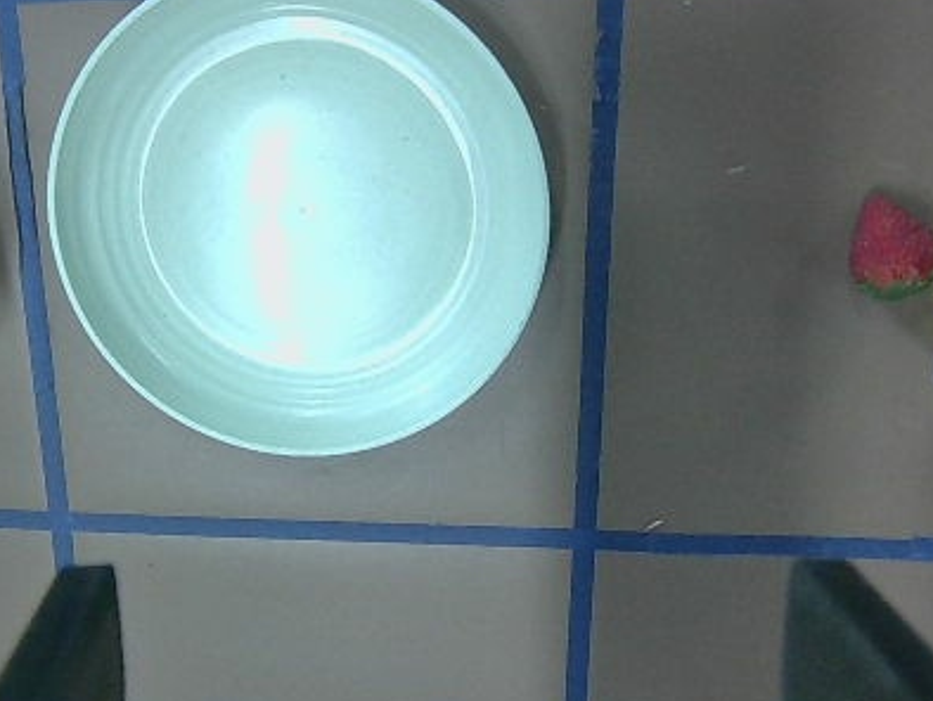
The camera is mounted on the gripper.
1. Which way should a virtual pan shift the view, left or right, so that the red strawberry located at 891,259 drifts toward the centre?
right
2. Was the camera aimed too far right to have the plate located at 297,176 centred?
yes
